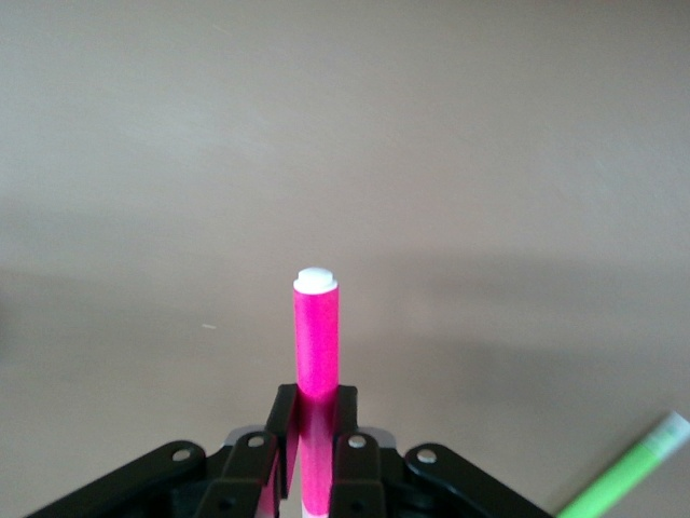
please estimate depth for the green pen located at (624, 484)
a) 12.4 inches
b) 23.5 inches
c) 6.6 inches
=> a)
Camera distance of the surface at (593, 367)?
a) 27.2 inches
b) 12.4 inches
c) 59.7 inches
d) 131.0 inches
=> b)
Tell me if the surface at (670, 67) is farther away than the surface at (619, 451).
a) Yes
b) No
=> b)
